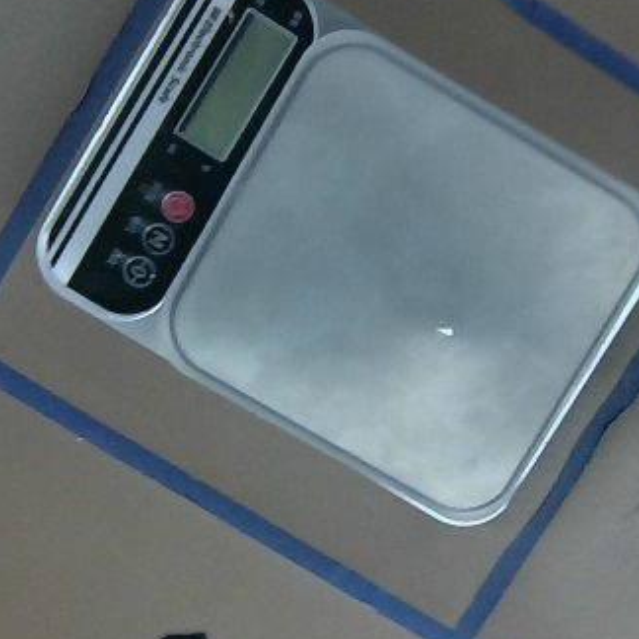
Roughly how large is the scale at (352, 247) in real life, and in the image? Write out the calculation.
Actual span ≈ 20.1 cm
Edges: (113, 99), (580, 387)
Apparent span = sqrt((580 - 113)^2 + (387 - 99)^2) = 549 px
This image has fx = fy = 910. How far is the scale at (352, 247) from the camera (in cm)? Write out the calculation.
Depth = focal length * actual span / apparent span = 910 * 20.1 / 549 = 33.3 cm
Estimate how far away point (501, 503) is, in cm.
34.9
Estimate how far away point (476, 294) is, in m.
0.334
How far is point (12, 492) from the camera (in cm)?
36.2
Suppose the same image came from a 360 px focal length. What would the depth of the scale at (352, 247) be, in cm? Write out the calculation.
Depth = focal length * actual span / apparent span = 360 * 20.1 / 549 = 13.2 cm
